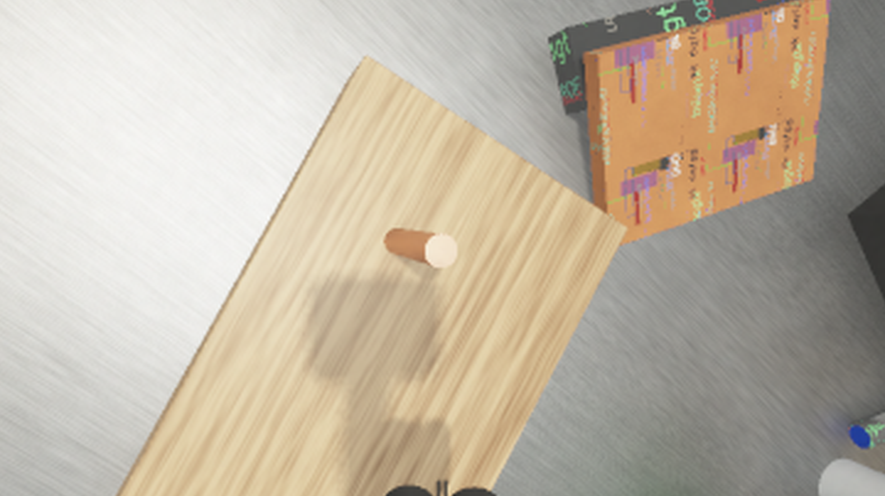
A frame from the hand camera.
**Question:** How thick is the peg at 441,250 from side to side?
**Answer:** About 0.9 cm.

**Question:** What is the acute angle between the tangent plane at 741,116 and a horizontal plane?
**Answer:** About 17 degrees.

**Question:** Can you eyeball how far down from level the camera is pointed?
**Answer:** About 73 degrees.

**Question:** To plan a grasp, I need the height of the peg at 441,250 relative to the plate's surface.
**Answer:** About 5.5 cm.

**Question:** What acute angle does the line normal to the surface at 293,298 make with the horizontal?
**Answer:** About 90 degrees.

